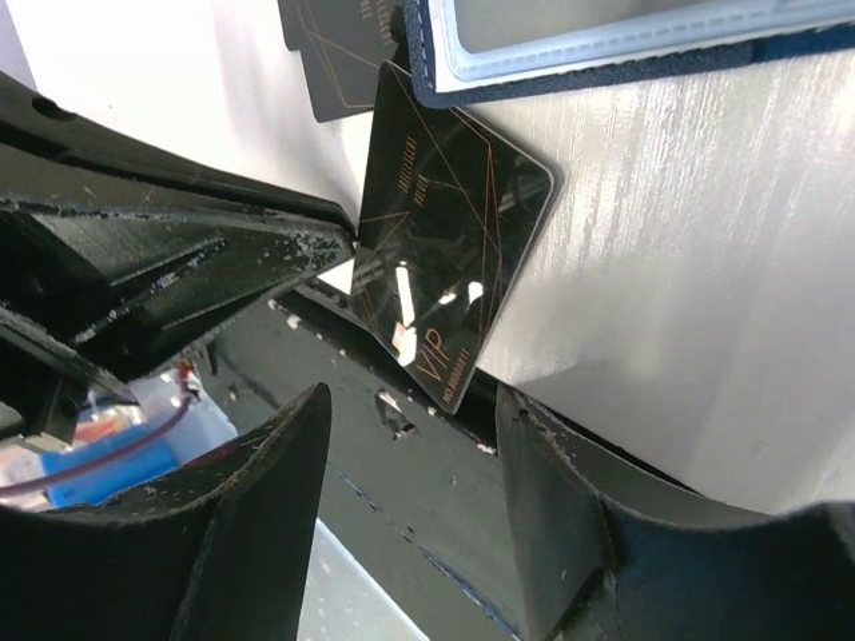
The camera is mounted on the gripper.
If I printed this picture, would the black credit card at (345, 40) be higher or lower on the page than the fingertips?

higher

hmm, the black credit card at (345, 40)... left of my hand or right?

left

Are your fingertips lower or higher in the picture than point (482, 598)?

higher

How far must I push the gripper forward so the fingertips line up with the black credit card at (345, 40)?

approx. 2.3 in

